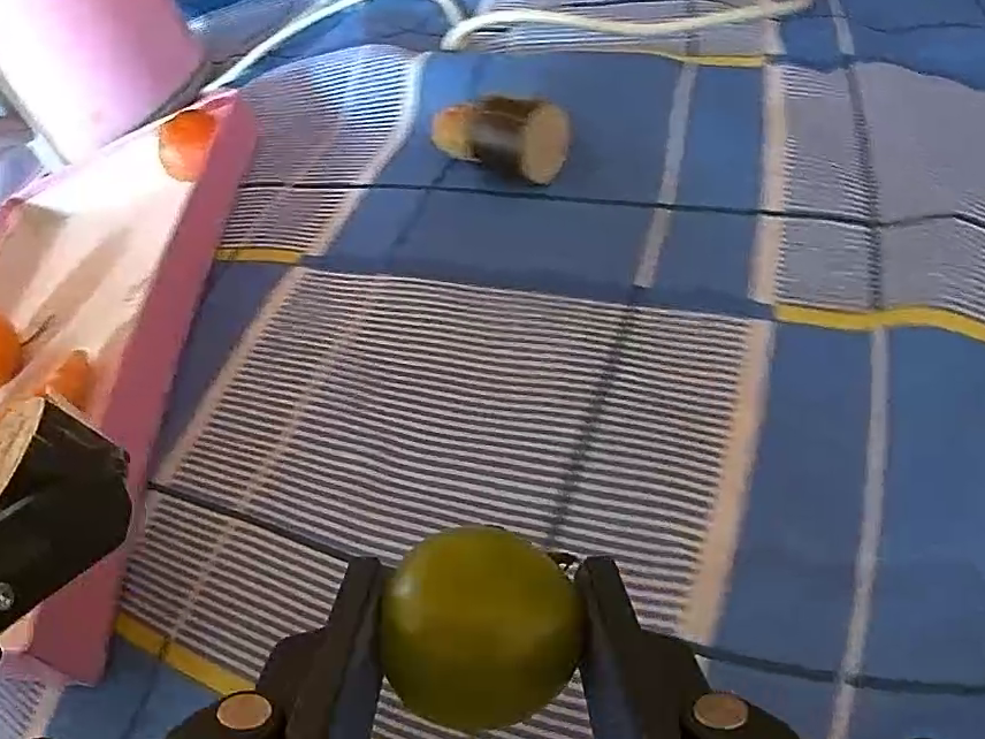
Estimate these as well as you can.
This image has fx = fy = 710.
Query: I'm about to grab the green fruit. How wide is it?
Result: ~3.0 centimeters.
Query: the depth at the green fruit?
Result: ~9.8 centimeters.
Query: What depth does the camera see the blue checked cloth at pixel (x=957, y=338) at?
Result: ~17.6 centimeters.
